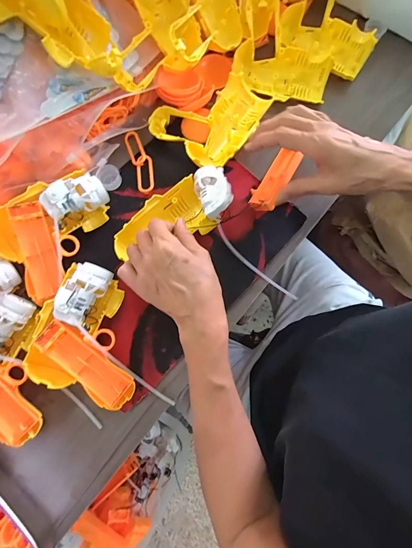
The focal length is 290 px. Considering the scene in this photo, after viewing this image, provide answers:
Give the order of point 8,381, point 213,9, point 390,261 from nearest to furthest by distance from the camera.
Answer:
point 8,381 → point 213,9 → point 390,261

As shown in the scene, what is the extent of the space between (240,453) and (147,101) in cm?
44.1

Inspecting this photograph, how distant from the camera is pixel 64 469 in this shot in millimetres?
328

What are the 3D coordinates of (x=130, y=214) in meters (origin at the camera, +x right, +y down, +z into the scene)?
(-0.099, -0.077, 0.383)

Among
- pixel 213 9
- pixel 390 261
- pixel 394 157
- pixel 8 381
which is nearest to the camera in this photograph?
pixel 394 157

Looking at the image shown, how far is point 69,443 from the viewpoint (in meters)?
0.33

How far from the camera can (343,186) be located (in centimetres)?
29.6

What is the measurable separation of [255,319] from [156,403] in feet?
2.47

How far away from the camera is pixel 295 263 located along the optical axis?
57.0 centimetres

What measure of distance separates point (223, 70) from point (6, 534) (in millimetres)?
593

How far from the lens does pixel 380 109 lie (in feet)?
1.37

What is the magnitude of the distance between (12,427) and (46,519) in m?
0.10

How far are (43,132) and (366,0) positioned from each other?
1.558ft

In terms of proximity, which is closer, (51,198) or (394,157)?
(394,157)

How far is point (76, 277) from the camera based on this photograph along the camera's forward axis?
1.071ft

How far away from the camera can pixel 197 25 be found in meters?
0.37

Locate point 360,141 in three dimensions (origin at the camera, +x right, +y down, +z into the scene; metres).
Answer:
(0.151, -0.129, 0.285)

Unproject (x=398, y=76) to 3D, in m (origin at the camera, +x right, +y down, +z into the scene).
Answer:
(0.282, -0.289, 0.428)

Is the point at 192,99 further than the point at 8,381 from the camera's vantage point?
Yes

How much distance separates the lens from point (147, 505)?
1.638 feet

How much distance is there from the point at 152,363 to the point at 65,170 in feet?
0.84

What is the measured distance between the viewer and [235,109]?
396 millimetres

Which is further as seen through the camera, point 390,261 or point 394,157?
point 390,261
